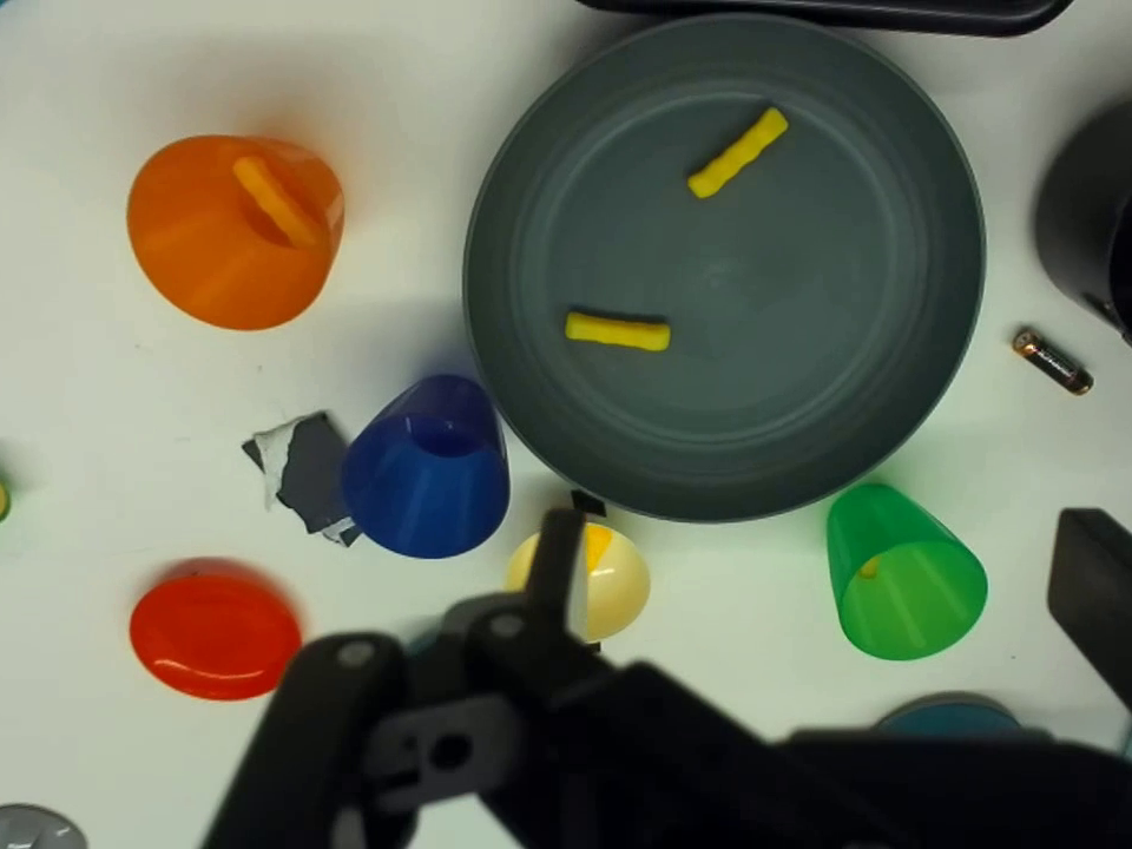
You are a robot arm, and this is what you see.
**Question:** The orange cup seen at 237,198 would linger in the frame longest under a pan in which direction, right or left?
**Answer:** Left

**Question:** If the arm was aimed at the dark blue cup seen at 426,458 but stopped at the green cup seen at 908,576, on which side of its target did it miss, left or right?
**Answer:** Right

**Question:** In a mirrored, selfie-style preview of this shot, which way from the dark blue cup seen at 426,458 is the green cup seen at 908,576: right or left?
**Answer:** Left

**Question:** If a level laser beam moves downward across the image from its top, which of the orange cup seen at 237,198 or the dark blue cup seen at 426,458 does it cross first?
**Answer:** The orange cup

